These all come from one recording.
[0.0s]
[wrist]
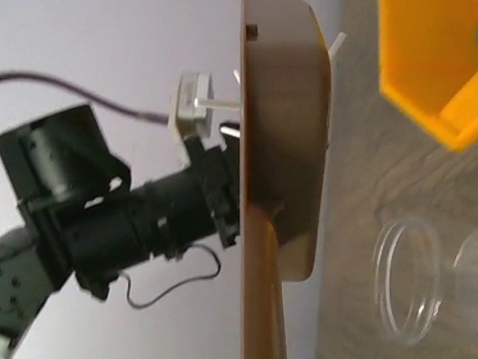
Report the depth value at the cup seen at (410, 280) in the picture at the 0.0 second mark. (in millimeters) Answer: 433
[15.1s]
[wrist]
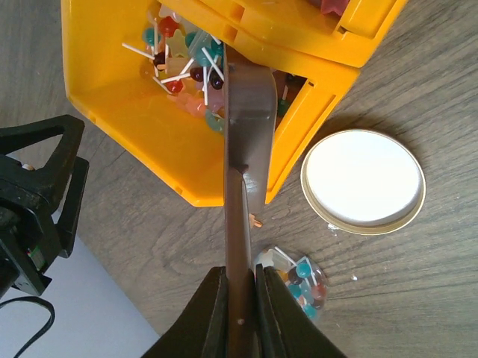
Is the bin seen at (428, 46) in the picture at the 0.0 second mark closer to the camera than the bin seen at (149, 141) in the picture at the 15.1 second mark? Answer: nope
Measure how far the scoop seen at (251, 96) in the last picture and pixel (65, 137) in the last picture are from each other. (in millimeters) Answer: 137
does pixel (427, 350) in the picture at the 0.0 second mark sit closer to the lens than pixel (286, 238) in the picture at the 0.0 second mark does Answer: nope
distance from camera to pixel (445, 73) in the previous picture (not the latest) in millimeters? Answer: 342
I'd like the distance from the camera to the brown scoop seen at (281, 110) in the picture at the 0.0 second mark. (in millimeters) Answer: 127
